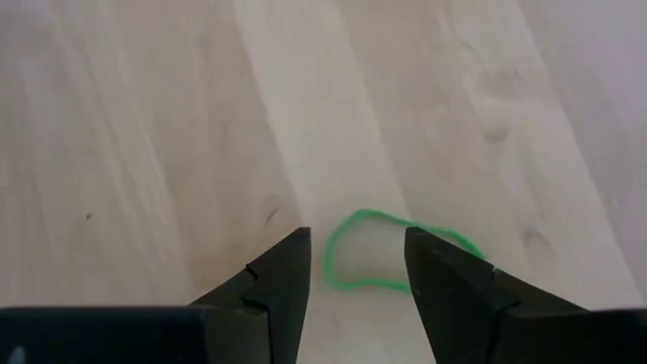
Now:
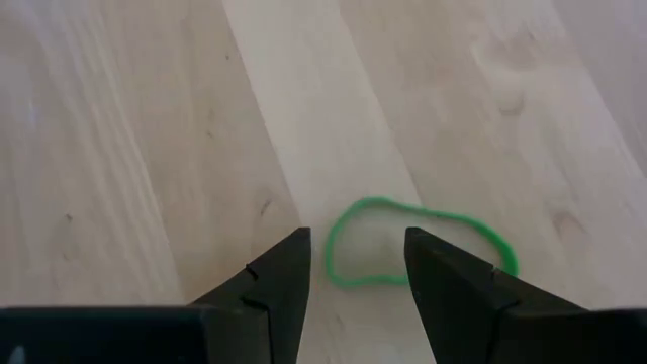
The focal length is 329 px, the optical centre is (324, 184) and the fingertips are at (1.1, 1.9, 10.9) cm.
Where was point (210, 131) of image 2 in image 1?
[223, 143]
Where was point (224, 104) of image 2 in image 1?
[237, 118]
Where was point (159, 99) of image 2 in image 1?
[174, 109]
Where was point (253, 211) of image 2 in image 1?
[260, 217]
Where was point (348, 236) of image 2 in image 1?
[346, 244]
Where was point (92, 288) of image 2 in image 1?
[109, 283]
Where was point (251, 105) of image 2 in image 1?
[262, 120]
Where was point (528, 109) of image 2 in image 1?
[510, 137]
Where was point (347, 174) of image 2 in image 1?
[346, 187]
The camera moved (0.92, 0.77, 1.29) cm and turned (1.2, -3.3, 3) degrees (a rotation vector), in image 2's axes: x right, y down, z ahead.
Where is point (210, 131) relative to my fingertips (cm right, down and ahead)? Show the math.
In image 1: (223, 143)
Lens distortion: small
With the camera's turn undone = (223, 143) rotated by (-1.2, 3.3, -3) degrees = (242, 155)
Parallax in x = 242 - 210 = 32 px
Pixels from centre = 242 - 324 = -82 px
Depth = (focal length * move right - pixels from centre * move ahead) / parallax = (329 * 0.92 - (-82) * 1.29) / 32 = (302.68 - (-105.78)) / 32 = 408.46 / 32 = 12.8 cm
Right of the camera = (x - centre x) * depth / focal length = (210 - 324) * 12.8 / 329 = -4.4 cm
Down from the camera = (y - centre y) * depth / focal length = (131 - 184) * 12.8 / 329 = -2.1 cm
Offset = (right, down, depth) - fingertips = (-4.4, -2.1, 12.8) - (1.1, 1.9, 10.9) = (-5.5, -4.0, 1.9) cm
Is that point where the fingertips would close? no
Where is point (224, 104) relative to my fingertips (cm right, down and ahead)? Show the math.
In image 1: (237, 118)
Lens distortion: small
With the camera's turn undone = (237, 118) rotated by (-1.2, 3.3, -3) degrees = (254, 130)
Parallax in x = 254 - 224 = 30 px
Pixels from centre = 254 - 324 = -70 px
Depth = (focal length * move right - pixels from centre * move ahead) / parallax = (329 * 0.92 - (-70) * 1.29) / 30 = (302.68 - (-90.3)) / 30 = 392.98 / 30 = 13.1 cm
Right of the camera = (x - centre x) * depth / focal length = (224 - 324) * 13.1 / 329 = -4.0 cm
Down from the camera = (y - centre y) * depth / focal length = (104 - 184) * 13.1 / 329 = -3.2 cm
Offset = (right, down, depth) - fingertips = (-4.0, -3.2, 13.1) - (1.1, 1.9, 10.9) = (-5.1, -5.1, 2.2) cm
Is that point where the fingertips would close? no
